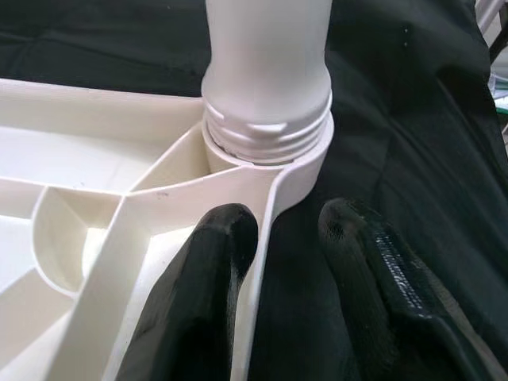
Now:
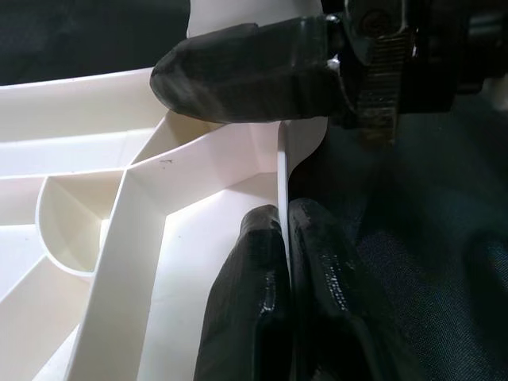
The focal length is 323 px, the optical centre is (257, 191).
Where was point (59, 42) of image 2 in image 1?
[52, 47]
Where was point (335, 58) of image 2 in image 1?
moved
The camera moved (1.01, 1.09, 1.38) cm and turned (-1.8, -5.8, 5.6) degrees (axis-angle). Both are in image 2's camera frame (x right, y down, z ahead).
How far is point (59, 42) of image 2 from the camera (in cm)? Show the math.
Match in image 1: (52, 47)
Lens distortion: small
Without the rotation = (52, 47) rotated by (1.8, 5.8, -5.6) degrees = (80, 62)
Shift in x = 80 − 59 = 21 px
Pixels from centre = 80 − 257 = -177 px
Depth = (focal length × move right − pixels from centre × move ahead) / shift = (323 × 1.01 − (-177) × 1.38) / 21 = (326.23 − (-244.26)) / 21 = 570.49 / 21 = 27.2 cm
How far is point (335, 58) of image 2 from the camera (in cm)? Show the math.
Match in image 1: it moved, so can't triangulate
Estimated depth ≈ 7.0 cm
